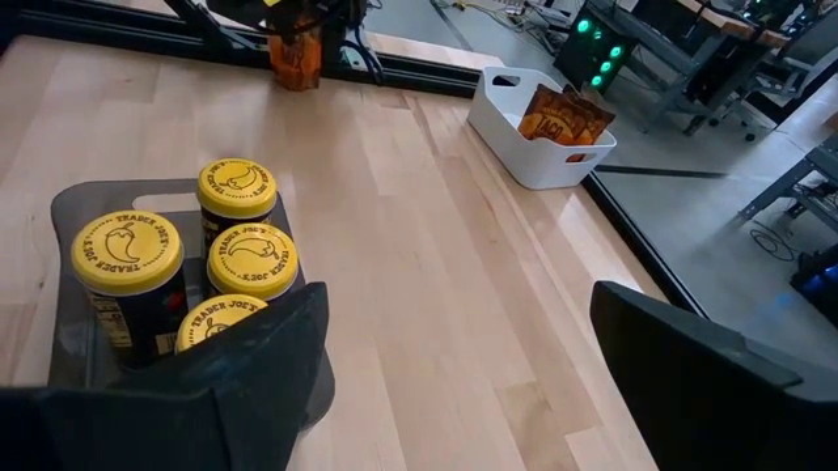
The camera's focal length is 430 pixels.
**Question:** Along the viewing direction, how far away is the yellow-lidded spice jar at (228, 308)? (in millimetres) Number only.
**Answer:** 218

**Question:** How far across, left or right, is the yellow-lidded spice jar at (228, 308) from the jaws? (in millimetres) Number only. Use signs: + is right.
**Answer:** -108

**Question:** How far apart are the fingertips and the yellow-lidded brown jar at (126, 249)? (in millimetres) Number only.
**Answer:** 200

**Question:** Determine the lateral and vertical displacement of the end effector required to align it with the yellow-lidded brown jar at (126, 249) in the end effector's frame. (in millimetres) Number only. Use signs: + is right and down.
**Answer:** [-165, 30]

